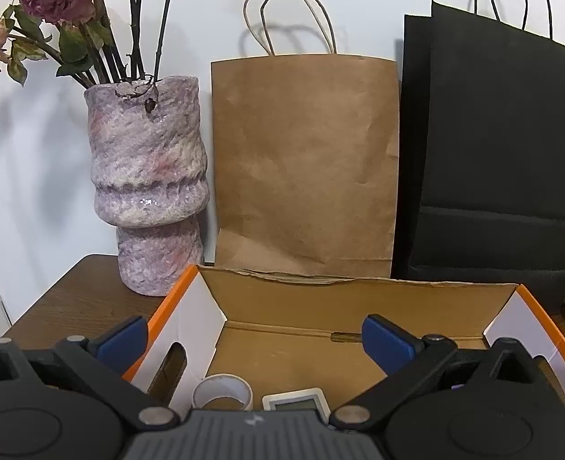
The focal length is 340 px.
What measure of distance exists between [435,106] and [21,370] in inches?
12.95

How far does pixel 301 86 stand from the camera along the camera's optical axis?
322 millimetres

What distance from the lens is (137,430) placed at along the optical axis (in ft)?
0.171

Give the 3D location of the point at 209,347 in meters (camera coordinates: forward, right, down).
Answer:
(0.278, -0.063, 0.103)

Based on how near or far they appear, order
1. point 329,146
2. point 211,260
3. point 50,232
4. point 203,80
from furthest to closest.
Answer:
point 50,232, point 211,260, point 203,80, point 329,146

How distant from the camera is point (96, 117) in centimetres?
27.7

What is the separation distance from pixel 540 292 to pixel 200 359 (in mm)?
396

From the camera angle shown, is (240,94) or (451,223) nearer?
(451,223)

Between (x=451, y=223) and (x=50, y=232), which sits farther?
(x=50, y=232)

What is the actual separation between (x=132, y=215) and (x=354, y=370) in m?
0.255

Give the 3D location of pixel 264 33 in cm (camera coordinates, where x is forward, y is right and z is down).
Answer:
(34.8, -1.8, -23.2)

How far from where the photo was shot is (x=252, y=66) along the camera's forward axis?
32.7 cm

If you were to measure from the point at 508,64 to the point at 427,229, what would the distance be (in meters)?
0.192

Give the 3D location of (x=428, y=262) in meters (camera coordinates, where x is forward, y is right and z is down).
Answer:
(0.324, 0.152, 0.033)

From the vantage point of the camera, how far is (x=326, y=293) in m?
0.301

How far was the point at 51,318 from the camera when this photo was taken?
309mm

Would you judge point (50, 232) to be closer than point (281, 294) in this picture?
No

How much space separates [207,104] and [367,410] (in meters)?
0.382

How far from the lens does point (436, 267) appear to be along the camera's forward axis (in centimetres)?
32.4

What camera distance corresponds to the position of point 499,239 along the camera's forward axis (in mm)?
307

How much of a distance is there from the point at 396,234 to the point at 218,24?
323 millimetres

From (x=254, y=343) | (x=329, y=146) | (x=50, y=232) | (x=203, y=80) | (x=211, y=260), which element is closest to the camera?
(x=254, y=343)

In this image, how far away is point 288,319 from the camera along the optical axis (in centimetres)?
31.6
